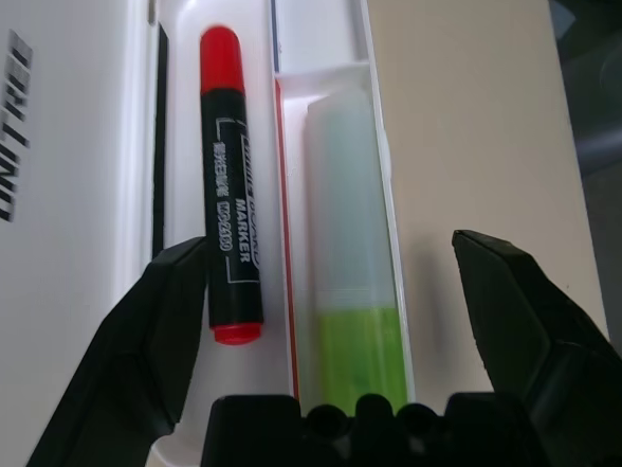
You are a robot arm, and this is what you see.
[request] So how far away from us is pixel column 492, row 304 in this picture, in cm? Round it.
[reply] approximately 10 centimeters
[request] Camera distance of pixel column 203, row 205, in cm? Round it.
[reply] approximately 16 centimeters
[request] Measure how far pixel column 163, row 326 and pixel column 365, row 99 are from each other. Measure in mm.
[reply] approximately 117 millimeters
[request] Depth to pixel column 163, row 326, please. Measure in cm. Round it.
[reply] approximately 8 centimeters
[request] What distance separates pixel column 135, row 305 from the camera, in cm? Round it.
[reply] approximately 9 centimeters
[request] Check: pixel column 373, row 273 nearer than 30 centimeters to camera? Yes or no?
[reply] yes
